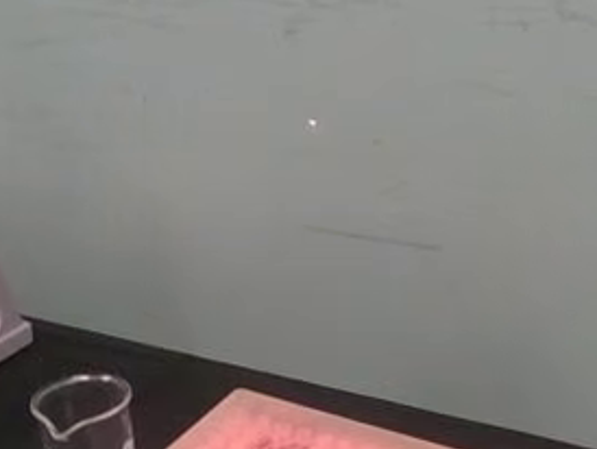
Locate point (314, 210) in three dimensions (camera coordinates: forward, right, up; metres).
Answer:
(0.716, 0.014, 0.010)

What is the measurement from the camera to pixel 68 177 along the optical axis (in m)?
0.825

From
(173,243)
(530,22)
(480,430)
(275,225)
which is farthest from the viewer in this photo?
(173,243)

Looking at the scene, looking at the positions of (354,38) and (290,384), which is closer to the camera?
(290,384)

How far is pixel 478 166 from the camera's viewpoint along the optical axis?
2.094 ft

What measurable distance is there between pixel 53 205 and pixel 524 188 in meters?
0.454

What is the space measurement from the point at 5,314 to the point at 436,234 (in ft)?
1.105

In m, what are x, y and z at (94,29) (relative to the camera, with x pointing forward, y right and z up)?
(0.754, -0.168, 0.159)

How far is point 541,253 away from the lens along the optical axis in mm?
636

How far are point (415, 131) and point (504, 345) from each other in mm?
183

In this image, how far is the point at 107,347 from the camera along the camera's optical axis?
1.569 feet

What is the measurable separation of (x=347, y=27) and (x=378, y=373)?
0.290m

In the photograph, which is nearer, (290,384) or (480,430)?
(480,430)

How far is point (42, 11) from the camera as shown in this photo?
2.536 feet

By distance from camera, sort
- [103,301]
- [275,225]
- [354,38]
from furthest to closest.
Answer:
[103,301] > [275,225] > [354,38]

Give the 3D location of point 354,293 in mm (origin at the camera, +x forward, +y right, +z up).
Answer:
(726, 47, -59)

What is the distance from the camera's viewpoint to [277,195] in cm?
72.7

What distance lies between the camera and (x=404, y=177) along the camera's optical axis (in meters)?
0.669

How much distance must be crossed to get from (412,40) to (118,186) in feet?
1.026

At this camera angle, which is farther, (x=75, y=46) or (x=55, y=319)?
(x=55, y=319)

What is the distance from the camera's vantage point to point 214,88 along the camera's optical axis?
0.720 m

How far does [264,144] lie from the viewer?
2.351 feet

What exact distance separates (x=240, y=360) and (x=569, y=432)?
0.311 metres
